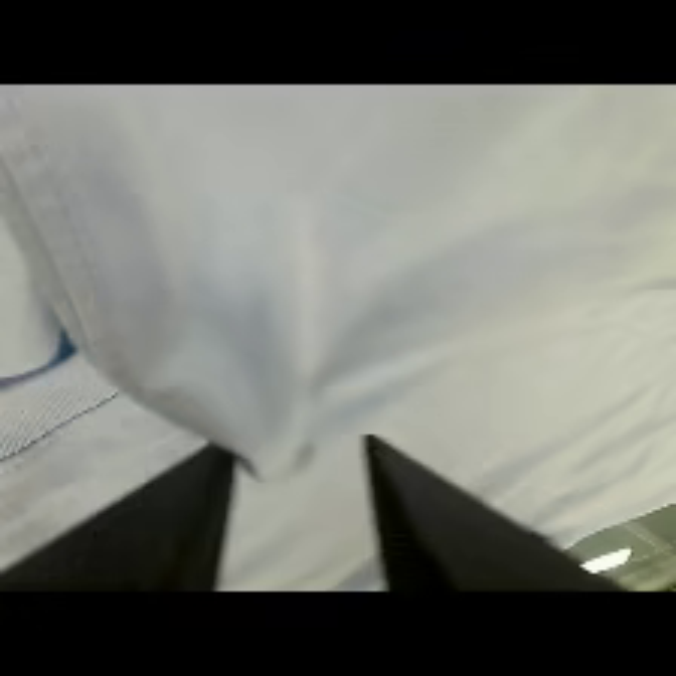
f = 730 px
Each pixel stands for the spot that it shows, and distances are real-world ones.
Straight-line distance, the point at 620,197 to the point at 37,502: 22.8 centimetres.
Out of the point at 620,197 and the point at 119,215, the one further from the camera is the point at 620,197.
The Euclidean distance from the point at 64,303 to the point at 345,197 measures 8.4 centimetres.
